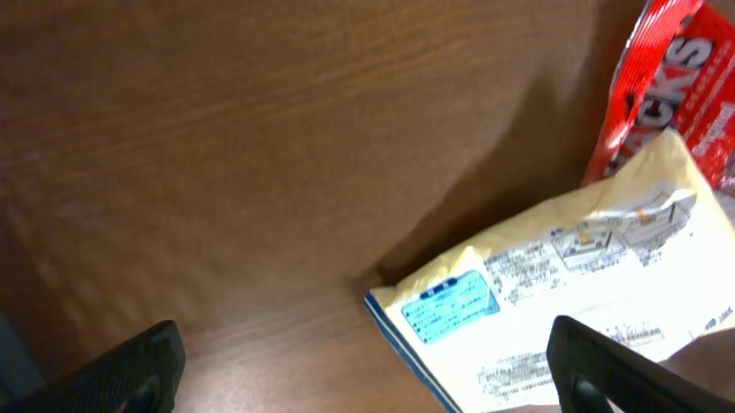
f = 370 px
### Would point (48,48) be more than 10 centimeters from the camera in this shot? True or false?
True.

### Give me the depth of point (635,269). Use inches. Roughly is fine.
8 inches.

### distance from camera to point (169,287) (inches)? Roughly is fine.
11 inches.

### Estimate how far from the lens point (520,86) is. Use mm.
241 millimeters.

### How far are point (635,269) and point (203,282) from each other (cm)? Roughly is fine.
29 centimeters.

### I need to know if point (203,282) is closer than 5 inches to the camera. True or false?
False.

